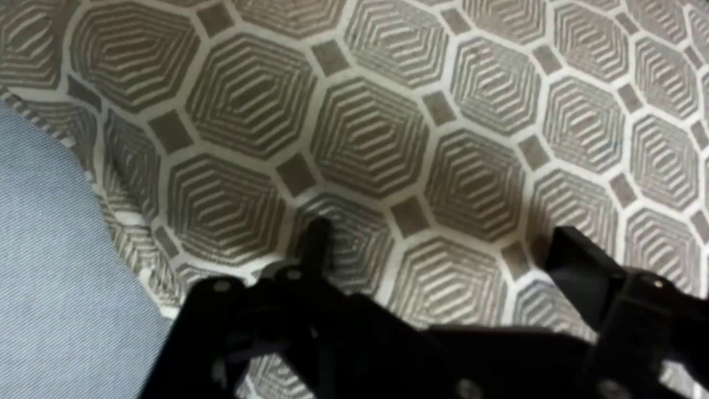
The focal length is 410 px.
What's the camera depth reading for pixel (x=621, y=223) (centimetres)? 17.5
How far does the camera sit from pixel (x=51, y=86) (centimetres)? 15.8
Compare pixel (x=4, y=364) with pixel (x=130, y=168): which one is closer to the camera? pixel (x=130, y=168)
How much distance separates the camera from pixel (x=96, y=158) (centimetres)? 16.1
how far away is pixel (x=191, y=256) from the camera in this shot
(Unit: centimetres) 15.0
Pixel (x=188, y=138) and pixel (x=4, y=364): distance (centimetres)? 15.5
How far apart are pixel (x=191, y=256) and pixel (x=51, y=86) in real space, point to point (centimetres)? 8.8
